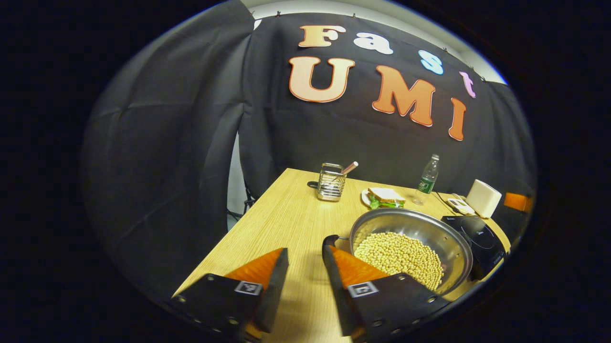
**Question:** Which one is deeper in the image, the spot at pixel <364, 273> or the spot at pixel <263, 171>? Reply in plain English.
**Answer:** Between the spot at pixel <263, 171> and the spot at pixel <364, 273>, the more distant from the lens is the spot at pixel <263, 171>.

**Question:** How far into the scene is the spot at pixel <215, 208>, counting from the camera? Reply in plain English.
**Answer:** From the viewpoint of this photo, the spot at pixel <215, 208> is 62.7 cm away.

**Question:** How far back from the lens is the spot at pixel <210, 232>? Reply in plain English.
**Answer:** The depth of the spot at pixel <210, 232> is 61.2 cm.

